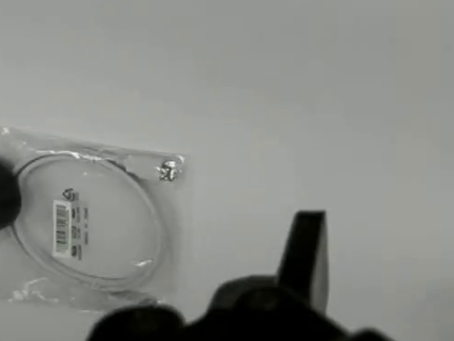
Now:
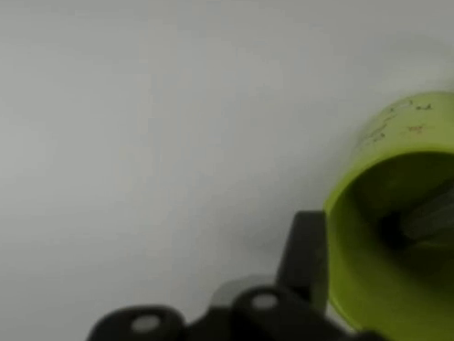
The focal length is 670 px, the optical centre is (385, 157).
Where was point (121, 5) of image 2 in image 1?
[373, 249]
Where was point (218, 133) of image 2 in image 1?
[441, 304]
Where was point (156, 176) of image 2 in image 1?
[407, 337]
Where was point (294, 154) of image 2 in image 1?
out of view
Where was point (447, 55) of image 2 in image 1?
out of view
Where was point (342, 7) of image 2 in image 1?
out of view
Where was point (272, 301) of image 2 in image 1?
on the gripper
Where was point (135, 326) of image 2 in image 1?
on the gripper
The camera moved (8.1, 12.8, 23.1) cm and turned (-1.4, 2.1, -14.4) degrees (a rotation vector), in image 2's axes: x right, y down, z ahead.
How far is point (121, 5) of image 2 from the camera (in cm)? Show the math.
Same point in image 1: (373, 249)
Lens distortion: small
Corrected for the turn = (373, 249) rotated by (1.4, -2.1, 14.4) degrees = (328, 224)
Parallax in y = 224 - 5 = 219 px
Pixels from centre = 224 - 157 = 67 px
Depth = (focal length * move down - pixels from centre * move ahead) / parallax = (670 * 12.8 - 67 * 23.1) / 219 = (8576 - 1547.7) / 219 = 7028.3 / 219 = 32.1 cm
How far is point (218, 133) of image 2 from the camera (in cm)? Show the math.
Same point in image 1: (441, 304)
Lens distortion: small
Corrected for the turn = (441, 304) rotated by (1.4, -2.1, 14.4) degrees = (380, 293)
Parallax in x = 380 - 218 = 162 px
Pixels from centre = 380 - 385 = -5 px
Depth = (focal length * move right - pixels from centre * move ahead) / parallax = (670 * 8.1 - (-5) * 23.1) / 162 = (5427 - (-115.5)) / 162 = 5542.5 / 162 = 34.2 cm
